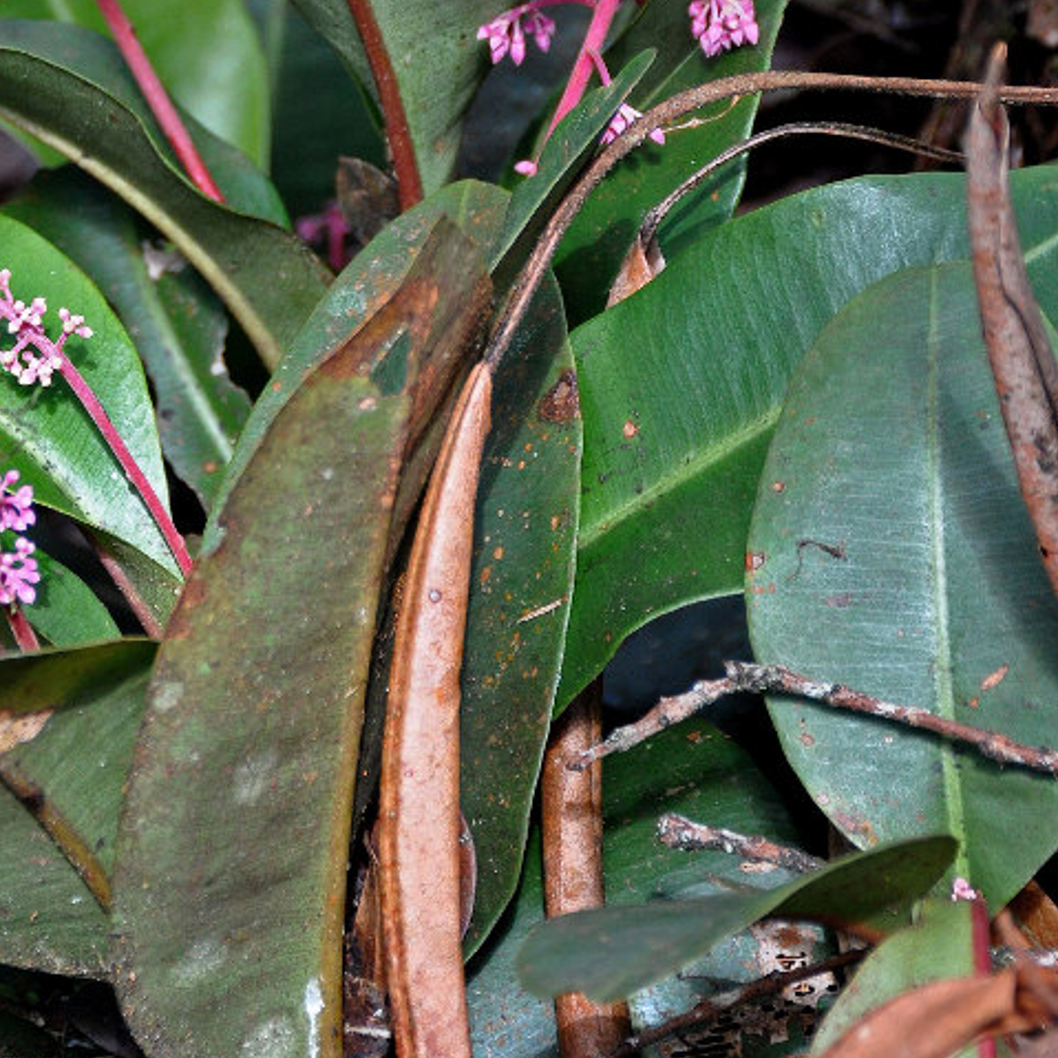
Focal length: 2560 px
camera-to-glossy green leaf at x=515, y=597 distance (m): 0.433
